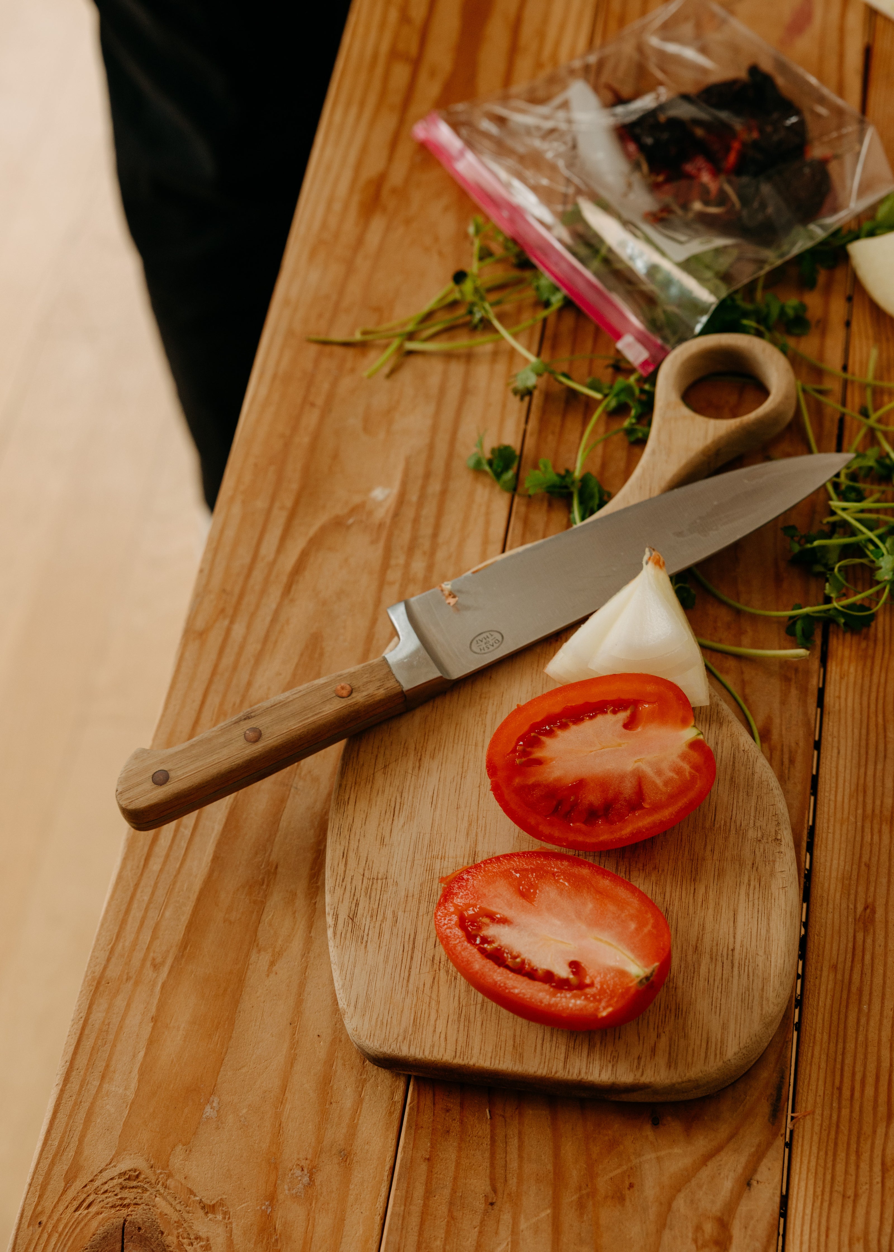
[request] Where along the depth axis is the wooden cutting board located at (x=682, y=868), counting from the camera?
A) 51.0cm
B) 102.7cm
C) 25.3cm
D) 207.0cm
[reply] A)
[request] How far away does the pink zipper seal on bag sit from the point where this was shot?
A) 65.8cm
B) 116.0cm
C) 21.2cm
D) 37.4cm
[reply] A)
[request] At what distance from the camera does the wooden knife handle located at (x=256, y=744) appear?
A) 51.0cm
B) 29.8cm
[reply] A)
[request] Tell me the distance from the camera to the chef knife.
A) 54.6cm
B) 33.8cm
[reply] A)
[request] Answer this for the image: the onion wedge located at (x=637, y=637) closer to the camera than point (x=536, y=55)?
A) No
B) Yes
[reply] B)
